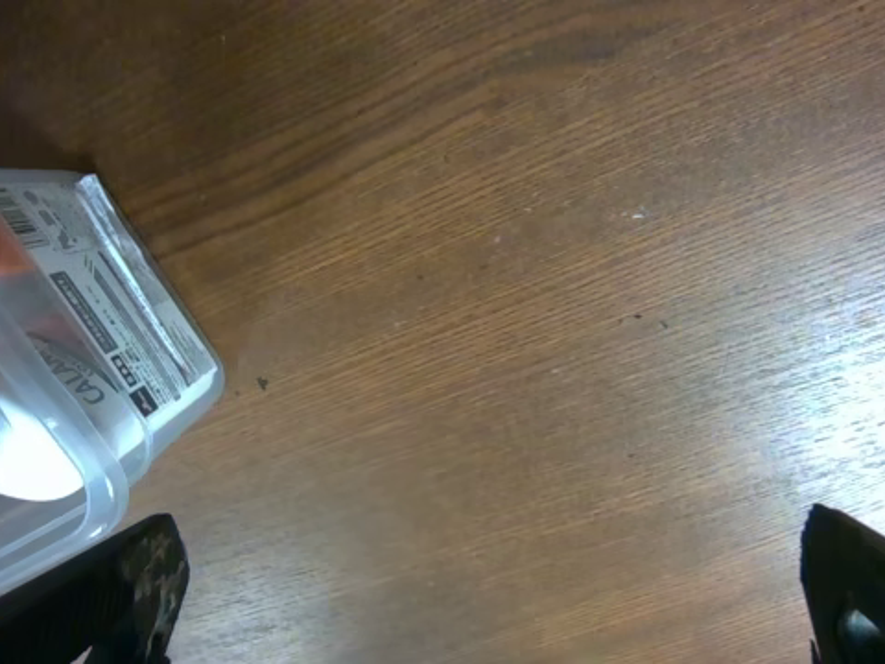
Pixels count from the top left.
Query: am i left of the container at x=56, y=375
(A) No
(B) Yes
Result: A
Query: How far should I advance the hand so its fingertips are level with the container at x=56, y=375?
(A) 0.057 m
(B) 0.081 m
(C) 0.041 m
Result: B
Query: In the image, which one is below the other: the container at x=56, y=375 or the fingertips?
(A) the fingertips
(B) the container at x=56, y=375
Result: A
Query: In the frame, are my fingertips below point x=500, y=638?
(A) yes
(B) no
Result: B
